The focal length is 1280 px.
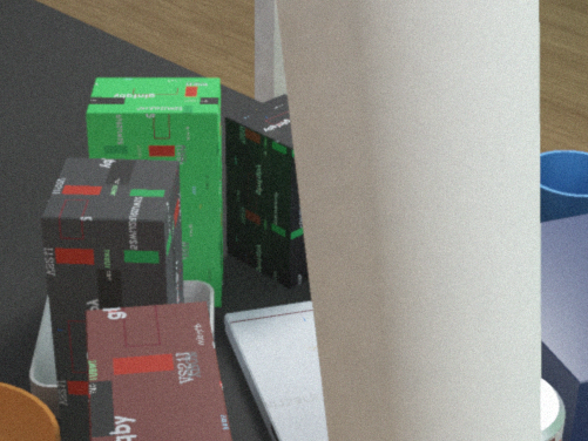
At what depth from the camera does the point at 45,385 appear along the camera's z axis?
2.750 ft

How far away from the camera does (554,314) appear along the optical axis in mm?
810

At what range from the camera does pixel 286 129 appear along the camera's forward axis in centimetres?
95.5

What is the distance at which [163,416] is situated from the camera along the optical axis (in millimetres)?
545

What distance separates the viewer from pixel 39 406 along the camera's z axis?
0.814m

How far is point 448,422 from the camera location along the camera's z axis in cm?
35.0

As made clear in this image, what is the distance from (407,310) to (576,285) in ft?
1.746

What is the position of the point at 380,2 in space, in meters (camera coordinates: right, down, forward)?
(0.020, -0.049, 0.288)

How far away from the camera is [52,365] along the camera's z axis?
0.896 metres

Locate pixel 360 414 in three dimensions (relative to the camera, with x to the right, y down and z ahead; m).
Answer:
(0.019, 0.054, 0.358)

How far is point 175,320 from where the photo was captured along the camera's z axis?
1.994ft

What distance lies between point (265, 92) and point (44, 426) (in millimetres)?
1647

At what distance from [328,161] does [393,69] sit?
3.3cm

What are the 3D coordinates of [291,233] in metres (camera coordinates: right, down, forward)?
(-0.002, 0.010, 0.965)

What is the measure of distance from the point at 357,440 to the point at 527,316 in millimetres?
61

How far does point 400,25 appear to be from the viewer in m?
0.289

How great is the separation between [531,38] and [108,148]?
61.6 cm

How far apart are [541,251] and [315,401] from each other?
7.33 inches
